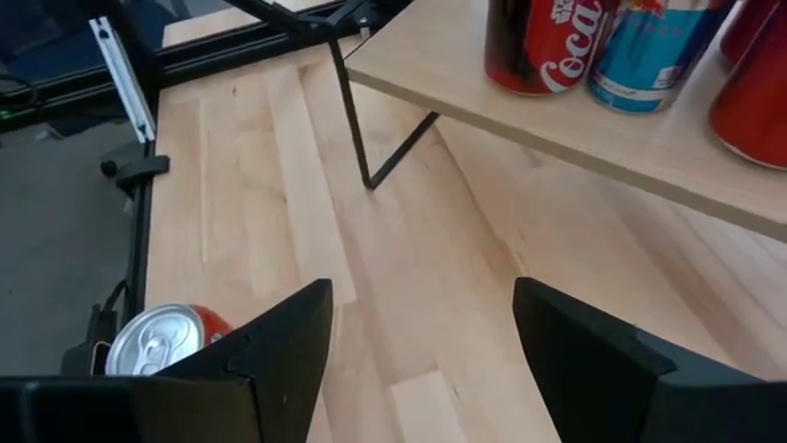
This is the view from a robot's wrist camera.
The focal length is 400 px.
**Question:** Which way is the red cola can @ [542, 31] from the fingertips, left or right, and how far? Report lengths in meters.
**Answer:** Right: 0.073 meters

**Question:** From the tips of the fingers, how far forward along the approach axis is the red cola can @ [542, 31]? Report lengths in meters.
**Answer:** 0.148 meters

